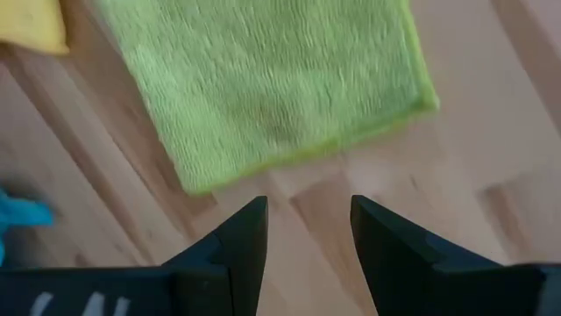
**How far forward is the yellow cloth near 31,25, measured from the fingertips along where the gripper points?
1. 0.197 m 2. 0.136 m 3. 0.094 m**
3

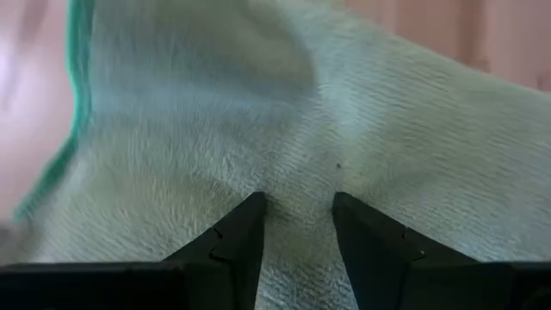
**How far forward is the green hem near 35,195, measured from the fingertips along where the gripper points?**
0.010 m.

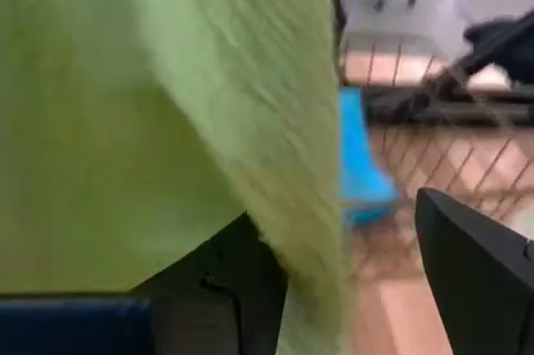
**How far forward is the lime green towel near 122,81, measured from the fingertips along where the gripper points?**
0.006 m.

